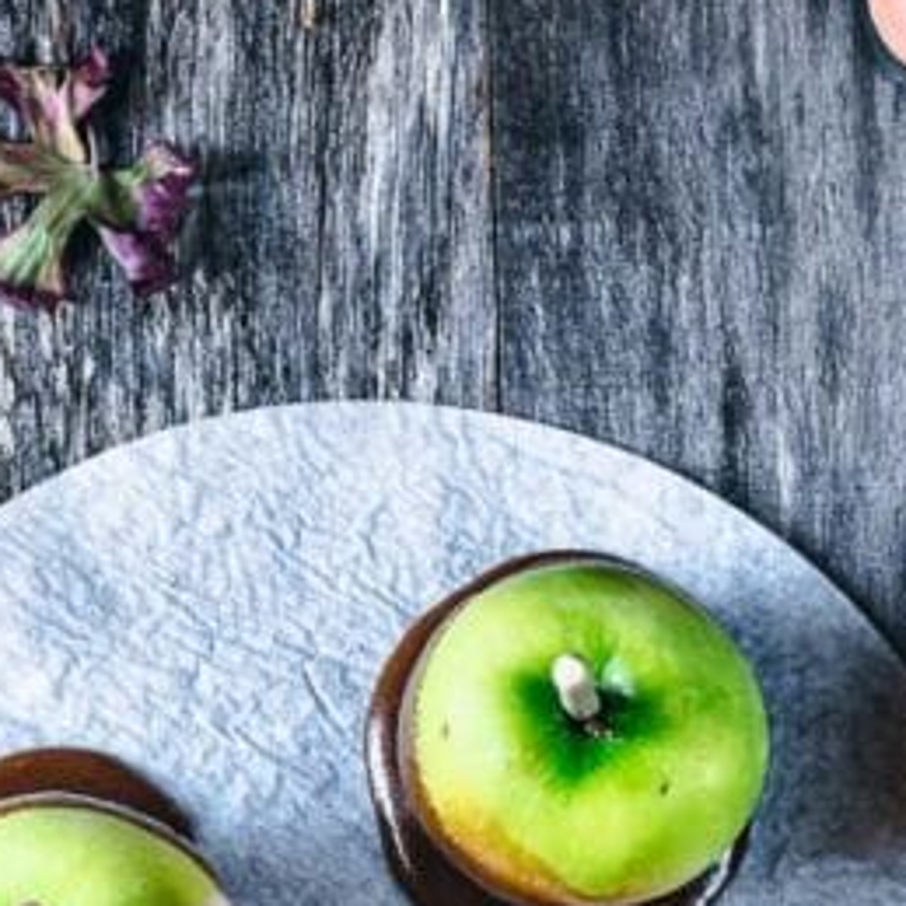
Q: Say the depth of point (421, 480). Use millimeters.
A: The camera is 805 millimeters from point (421, 480).
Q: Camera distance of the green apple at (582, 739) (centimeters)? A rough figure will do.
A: Maybe 74 centimeters.
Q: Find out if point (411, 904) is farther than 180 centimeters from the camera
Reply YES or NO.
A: NO
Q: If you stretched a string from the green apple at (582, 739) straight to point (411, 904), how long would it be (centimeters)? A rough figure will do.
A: roughly 7 centimeters
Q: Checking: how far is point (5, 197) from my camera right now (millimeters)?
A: It's roughly 819 millimeters from the lens.
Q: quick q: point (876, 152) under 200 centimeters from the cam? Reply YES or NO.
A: YES
